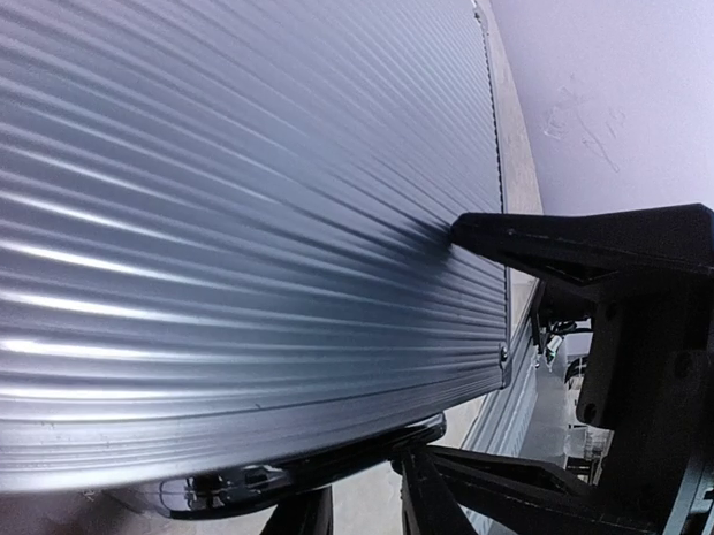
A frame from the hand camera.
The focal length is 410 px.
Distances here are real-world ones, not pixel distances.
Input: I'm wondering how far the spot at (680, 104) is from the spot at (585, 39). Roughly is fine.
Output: approx 0.20 m
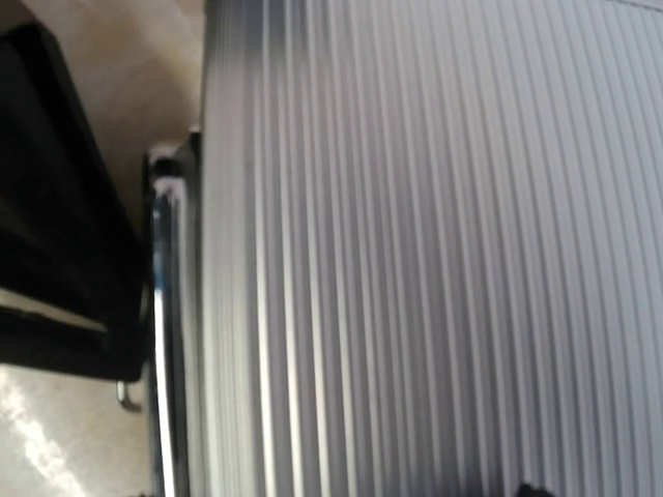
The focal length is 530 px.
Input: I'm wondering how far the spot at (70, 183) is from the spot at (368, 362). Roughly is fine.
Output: approx 0.06 m
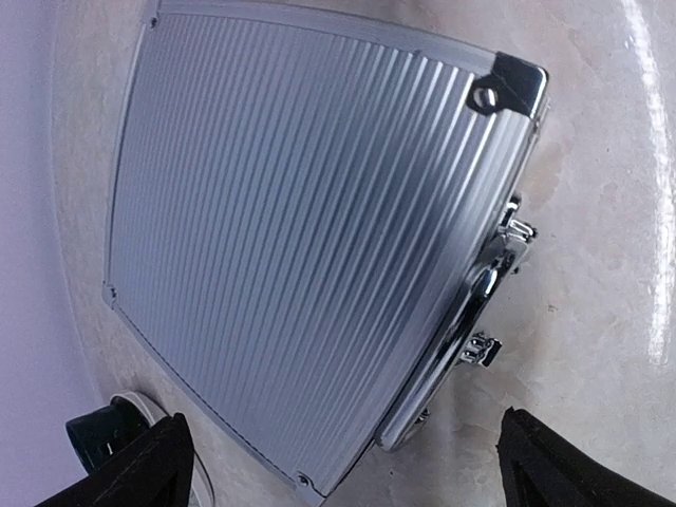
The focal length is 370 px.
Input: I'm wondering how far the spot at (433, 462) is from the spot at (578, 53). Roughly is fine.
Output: approx 0.22 m
